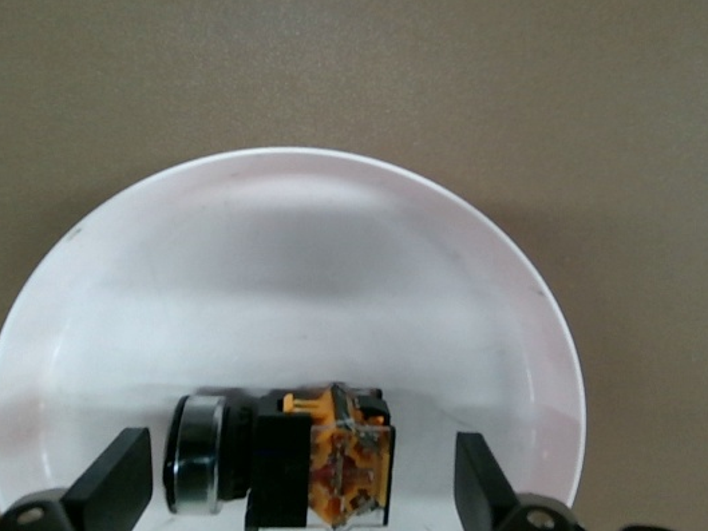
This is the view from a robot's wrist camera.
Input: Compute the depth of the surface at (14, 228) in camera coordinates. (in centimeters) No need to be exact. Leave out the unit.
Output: 16
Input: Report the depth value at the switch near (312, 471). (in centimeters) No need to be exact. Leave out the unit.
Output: 15
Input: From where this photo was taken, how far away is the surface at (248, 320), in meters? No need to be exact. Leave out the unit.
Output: 0.17
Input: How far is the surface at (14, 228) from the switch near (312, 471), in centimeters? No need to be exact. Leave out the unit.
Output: 12
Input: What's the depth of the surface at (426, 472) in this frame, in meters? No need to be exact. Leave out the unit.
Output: 0.19
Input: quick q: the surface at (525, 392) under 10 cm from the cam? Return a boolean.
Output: false
